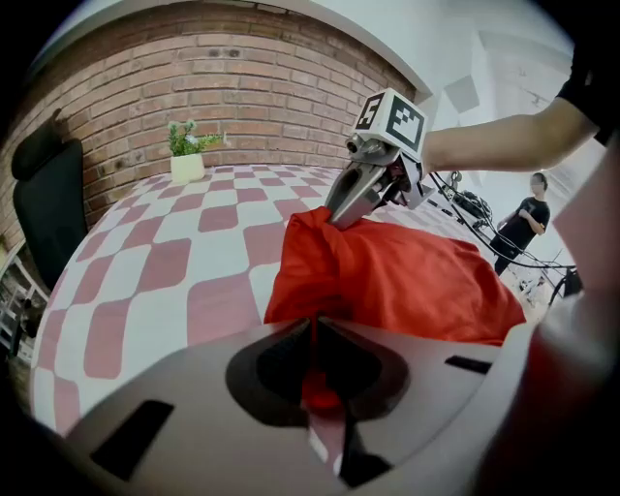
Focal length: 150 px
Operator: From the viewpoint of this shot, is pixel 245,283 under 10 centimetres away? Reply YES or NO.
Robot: NO
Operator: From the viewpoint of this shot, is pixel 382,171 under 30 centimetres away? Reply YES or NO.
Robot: YES
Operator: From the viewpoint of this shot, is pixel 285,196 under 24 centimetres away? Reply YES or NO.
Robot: NO
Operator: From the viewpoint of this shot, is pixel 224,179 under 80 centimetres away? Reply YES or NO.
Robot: YES
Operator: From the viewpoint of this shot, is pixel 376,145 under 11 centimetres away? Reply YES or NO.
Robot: NO
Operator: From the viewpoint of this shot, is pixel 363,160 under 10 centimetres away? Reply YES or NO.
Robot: NO
